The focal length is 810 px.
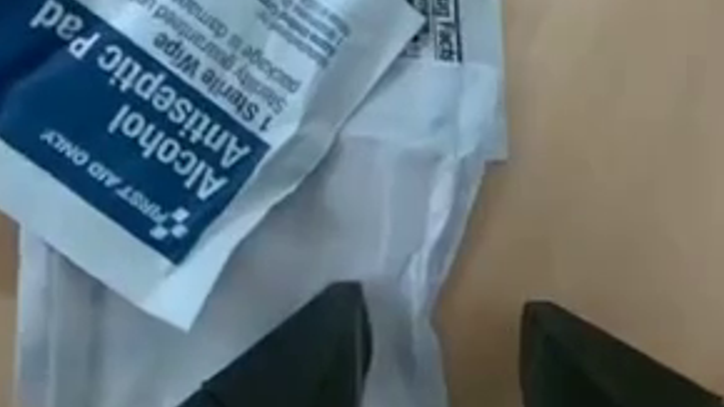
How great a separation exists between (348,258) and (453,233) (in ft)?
0.05

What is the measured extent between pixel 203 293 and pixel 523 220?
0.04 m

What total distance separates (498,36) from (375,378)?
1.92 inches

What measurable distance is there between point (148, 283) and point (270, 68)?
3.1cm

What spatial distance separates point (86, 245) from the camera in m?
0.10

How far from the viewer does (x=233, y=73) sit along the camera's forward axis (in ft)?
0.33

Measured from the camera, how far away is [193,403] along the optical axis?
0.07 metres

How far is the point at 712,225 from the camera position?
114mm

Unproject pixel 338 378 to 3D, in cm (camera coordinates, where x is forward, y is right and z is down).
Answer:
(8.7, -0.3, 1.9)

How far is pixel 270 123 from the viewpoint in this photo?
0.10 meters

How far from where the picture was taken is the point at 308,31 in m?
0.10

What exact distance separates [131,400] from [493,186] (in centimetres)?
5.6

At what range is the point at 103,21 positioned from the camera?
97mm

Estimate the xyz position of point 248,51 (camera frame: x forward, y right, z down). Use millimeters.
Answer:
(99, -14, -19)

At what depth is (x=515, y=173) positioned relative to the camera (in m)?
0.11

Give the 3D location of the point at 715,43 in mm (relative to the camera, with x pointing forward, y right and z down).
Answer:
(111, 49, -22)

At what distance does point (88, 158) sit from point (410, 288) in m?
0.04

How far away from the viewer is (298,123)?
0.10 meters
